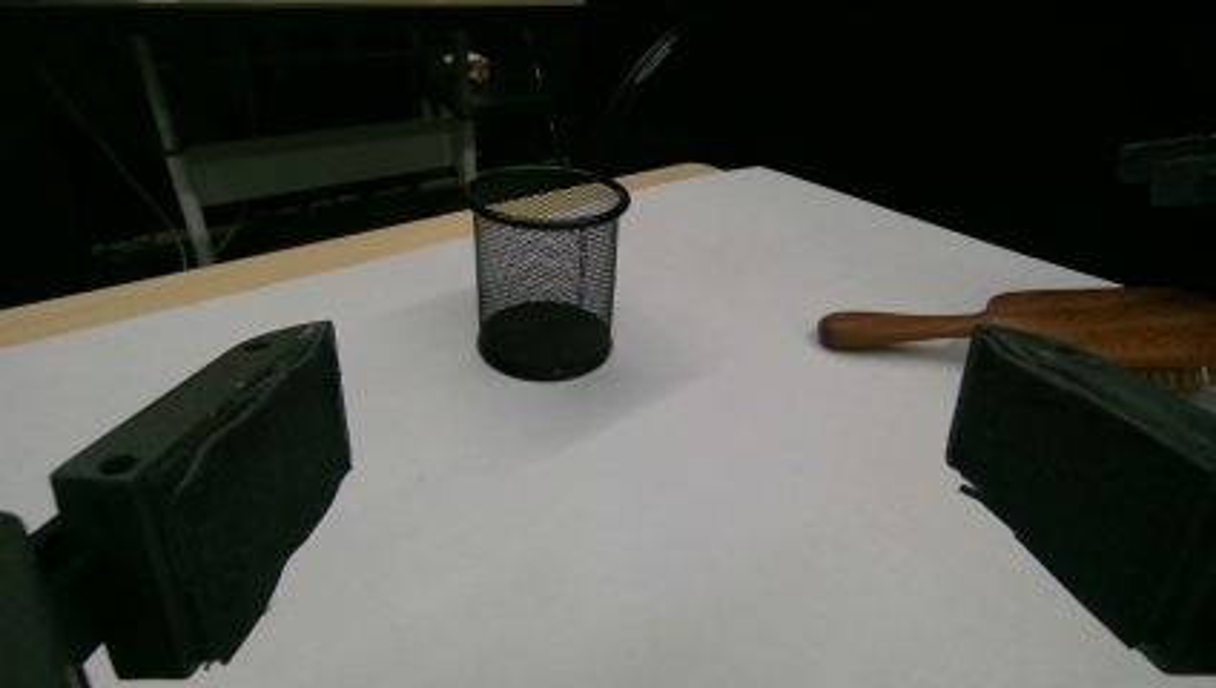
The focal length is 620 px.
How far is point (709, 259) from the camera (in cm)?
50.9
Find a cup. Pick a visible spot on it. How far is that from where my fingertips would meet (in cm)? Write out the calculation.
Where the fingertips would meet: pixel (663, 355), depth ≈ 11.2 cm
Cup: pixel (549, 270), depth ≈ 32.0 cm
Forward = object depth − fingertip depth = 32.0 − 11.2 = 20.8 cm
Right of the fingertips ≈ -4.0 cm
Down from the fingertips ≈ -4.0 cm
Total distance = √(forward² + right² + down²) = √(20.8² + (-4.0)² + (-4.0)²) = 21.6 cm
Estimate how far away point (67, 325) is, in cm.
40.5
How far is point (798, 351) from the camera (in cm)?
40.1
